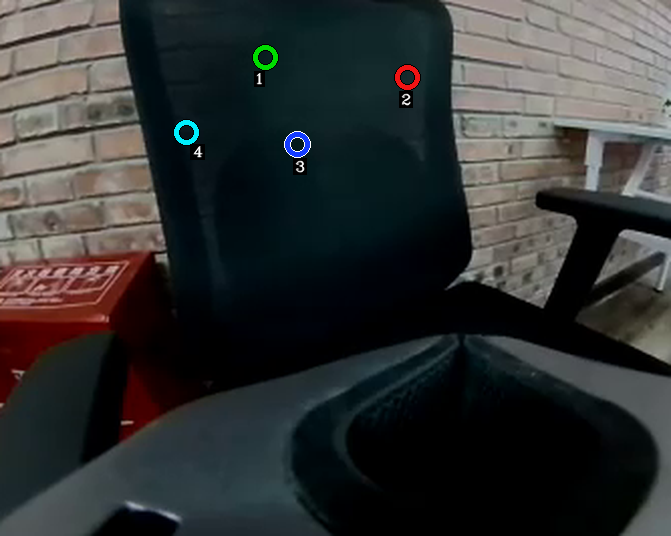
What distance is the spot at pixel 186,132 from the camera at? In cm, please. 36.3
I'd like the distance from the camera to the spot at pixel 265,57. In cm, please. 36.3
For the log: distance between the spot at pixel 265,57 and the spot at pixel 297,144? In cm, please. 12.7
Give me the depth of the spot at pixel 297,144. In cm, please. 40.6
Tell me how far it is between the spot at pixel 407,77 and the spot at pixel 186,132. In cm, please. 33.3
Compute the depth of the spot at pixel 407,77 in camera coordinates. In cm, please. 41.6
